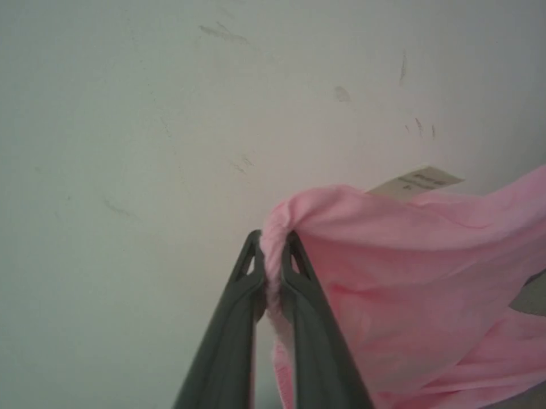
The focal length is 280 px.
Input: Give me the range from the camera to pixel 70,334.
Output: ~214 millimetres.
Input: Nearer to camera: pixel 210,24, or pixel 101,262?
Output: Pixel 210,24.
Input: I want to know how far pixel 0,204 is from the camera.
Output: ~165 millimetres.
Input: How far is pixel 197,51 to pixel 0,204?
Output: ~149 millimetres.
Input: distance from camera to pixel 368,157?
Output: ~229 millimetres.
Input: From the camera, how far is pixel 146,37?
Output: ~153 millimetres.
